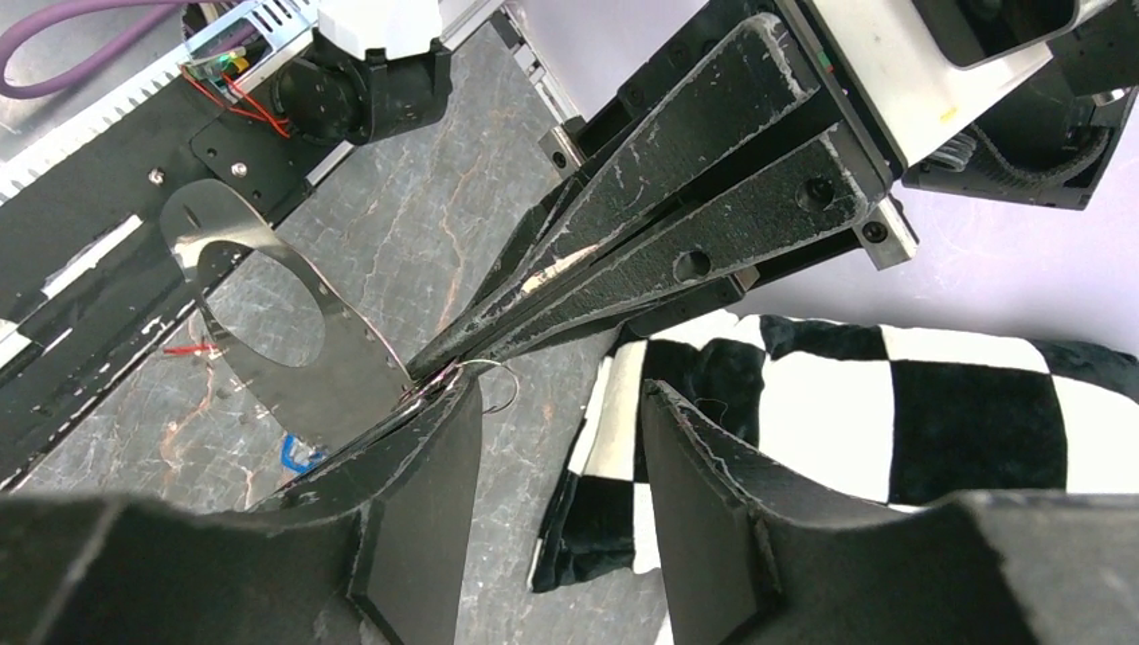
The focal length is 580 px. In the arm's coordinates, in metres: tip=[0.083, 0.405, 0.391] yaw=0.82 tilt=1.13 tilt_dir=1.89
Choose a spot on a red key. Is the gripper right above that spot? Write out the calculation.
Red key: pixel (188, 351)
Spot straight below the gripper: (188, 358)
Error right in the image ≈ -0.001 m
Error up in the image ≈ 0.005 m
Image right, in the arm's axes = (cos(yaw), sin(yaw)) = (cos(0.82), sin(0.82)) = (0.682, 0.731)
Image up, in the arm's axes = (-sin(yaw), cos(yaw)) = (-0.731, 0.682)
Move = error right × image right + error up × image up = -0.001 × (0.682, 0.731) + 0.005 × (-0.731, 0.682) = (-0.004, 0.003) m
Goal = tip + move = (0.083, 0.405) + (-0.004, 0.003) = (0.079, 0.408) m
Distance to move = √((-0.004)² + 0.003²) = 0.005 m
Lined up (within 0.02 m)? 0.005 < 0.02, so yes
